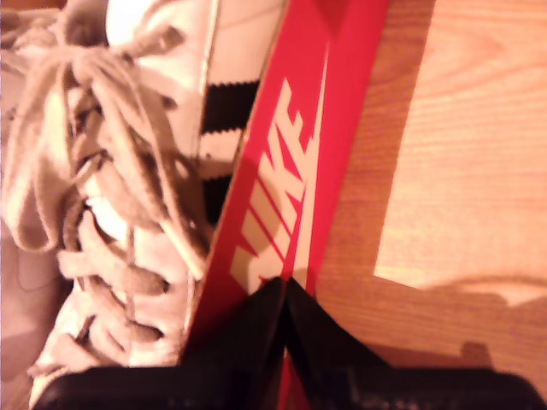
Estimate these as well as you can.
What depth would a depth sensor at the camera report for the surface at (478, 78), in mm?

The depth is 179 millimeters.

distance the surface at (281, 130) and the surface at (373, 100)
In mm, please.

95 millimeters

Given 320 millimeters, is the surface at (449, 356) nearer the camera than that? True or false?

True

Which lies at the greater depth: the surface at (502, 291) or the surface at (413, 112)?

The surface at (413, 112) is further.

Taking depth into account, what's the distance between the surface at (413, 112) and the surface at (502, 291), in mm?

My estimate is 89 millimeters.

